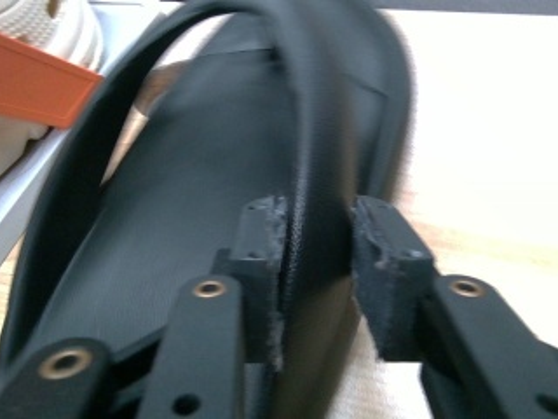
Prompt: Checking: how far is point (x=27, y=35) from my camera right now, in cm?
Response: Roughly 17.0 cm from the viewpoint.

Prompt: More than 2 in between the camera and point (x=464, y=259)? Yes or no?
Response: Yes.

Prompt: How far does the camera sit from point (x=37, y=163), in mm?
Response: About 177 mm.

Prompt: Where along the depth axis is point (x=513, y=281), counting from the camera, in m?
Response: Around 0.128 m.

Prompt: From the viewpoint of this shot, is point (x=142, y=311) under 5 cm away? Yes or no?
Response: No.

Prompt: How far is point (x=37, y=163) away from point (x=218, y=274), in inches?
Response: It comes to 5.8 in.

